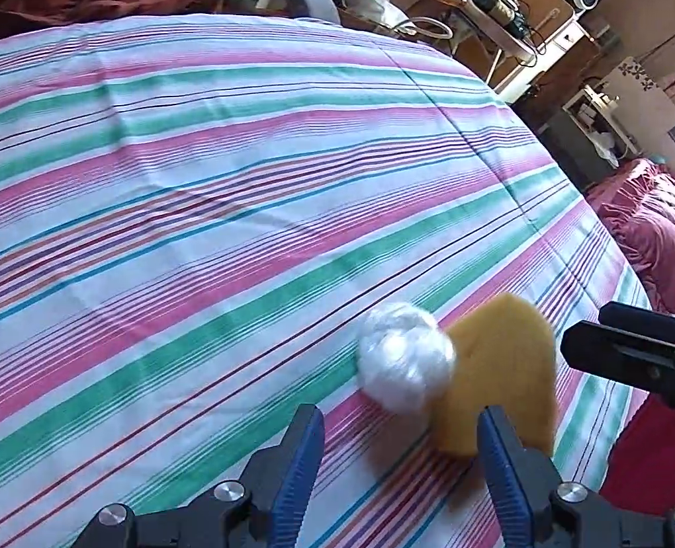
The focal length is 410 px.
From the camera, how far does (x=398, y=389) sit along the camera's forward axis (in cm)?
15.7

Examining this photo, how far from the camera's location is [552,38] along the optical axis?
146.3 centimetres

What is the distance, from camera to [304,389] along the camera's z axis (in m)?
0.177

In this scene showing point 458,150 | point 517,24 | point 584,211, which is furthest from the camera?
point 517,24

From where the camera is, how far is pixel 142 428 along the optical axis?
13.6cm

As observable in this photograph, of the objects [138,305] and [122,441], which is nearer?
[122,441]

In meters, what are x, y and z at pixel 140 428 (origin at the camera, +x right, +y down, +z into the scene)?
(-0.078, 0.057, 0.136)

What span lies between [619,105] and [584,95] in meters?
0.261

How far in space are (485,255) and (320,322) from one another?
161mm

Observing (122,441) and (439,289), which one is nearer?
(122,441)

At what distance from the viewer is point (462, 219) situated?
31.0cm

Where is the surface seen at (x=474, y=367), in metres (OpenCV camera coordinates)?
(0.062, 0.043, 0.174)

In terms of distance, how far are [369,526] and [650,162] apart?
2513mm

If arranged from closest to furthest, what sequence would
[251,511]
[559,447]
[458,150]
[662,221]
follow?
[251,511], [559,447], [458,150], [662,221]

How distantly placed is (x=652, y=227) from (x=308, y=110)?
818 mm

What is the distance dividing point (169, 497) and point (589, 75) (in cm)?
276.6

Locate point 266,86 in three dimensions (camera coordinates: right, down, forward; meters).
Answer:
(-0.058, -0.144, 0.286)

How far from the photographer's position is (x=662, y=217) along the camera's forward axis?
0.764 metres

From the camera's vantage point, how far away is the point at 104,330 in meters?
0.149

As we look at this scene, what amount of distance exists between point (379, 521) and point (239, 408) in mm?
78

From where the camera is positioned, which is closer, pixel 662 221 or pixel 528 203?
pixel 528 203

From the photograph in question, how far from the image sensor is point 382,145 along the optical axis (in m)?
0.309

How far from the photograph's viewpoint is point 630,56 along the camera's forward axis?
1769 millimetres
